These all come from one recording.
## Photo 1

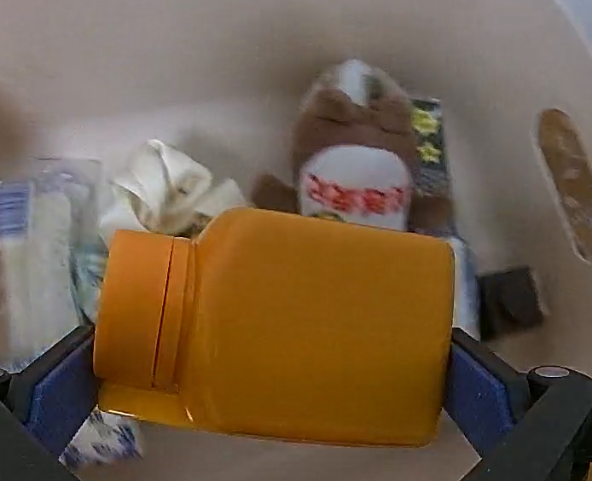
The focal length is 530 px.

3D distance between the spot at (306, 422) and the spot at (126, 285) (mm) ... 52
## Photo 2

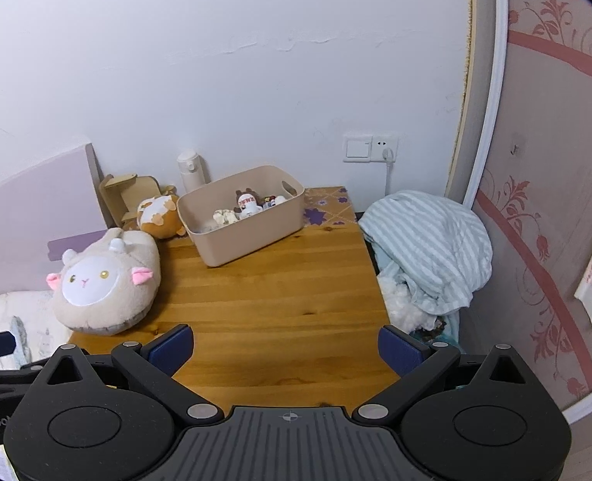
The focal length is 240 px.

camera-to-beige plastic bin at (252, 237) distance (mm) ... 533
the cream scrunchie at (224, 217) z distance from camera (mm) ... 584
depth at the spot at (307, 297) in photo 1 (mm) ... 119
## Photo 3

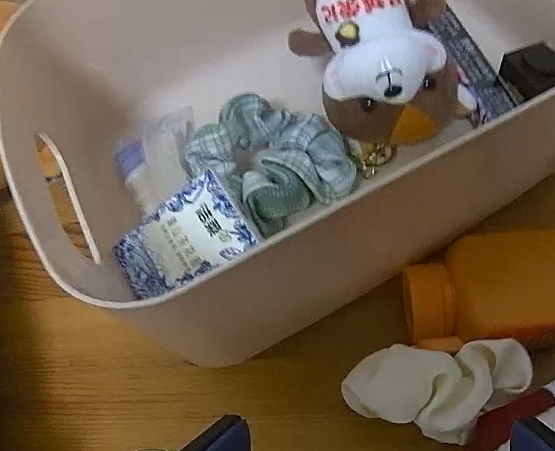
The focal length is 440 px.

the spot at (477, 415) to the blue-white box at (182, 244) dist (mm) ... 160
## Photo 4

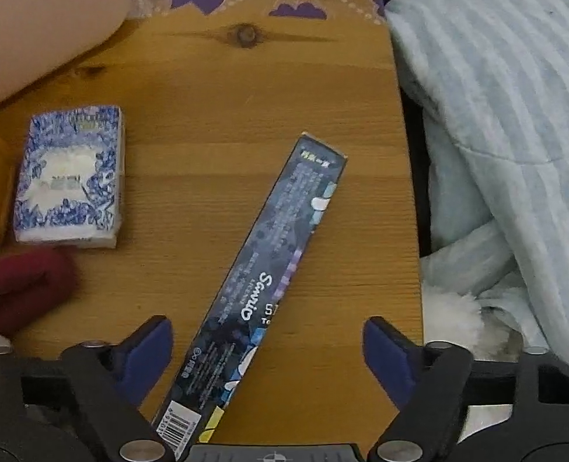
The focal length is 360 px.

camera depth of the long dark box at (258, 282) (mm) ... 152
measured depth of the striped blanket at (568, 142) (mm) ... 180
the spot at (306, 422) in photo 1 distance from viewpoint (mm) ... 116
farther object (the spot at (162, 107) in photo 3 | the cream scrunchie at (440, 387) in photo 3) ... spot at (162, 107) in photo 3
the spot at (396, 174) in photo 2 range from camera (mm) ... 758
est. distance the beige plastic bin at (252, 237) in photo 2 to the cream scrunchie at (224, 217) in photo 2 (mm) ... 111
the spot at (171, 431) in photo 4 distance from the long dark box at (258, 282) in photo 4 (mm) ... 78
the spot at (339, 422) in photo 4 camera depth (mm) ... 158
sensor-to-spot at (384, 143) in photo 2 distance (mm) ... 689
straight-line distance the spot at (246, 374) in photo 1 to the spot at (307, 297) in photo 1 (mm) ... 22
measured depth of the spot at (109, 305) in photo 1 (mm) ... 117
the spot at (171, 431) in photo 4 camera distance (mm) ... 134
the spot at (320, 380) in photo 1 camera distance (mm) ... 116
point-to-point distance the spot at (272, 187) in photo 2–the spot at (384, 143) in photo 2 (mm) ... 388
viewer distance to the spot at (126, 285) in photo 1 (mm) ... 118
